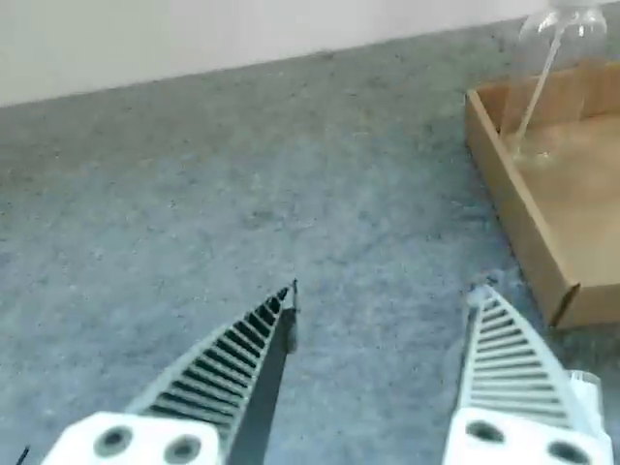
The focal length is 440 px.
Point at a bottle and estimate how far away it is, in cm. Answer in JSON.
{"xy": [563, 39], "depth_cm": 22.0}
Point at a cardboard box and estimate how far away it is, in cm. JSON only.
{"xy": [558, 210], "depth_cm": 25.7}
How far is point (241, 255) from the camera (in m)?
0.28
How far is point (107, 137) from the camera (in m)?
0.39
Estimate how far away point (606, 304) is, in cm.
19.6
